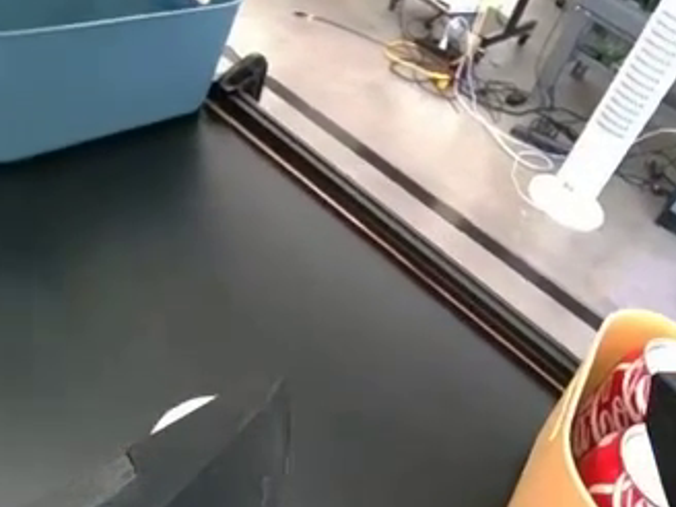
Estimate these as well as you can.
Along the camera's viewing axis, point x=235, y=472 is 0.08 metres out.
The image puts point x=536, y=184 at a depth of 2.42 metres.
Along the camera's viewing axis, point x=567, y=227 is 2.31 metres out.
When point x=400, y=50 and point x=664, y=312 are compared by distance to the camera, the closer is point x=664, y=312.
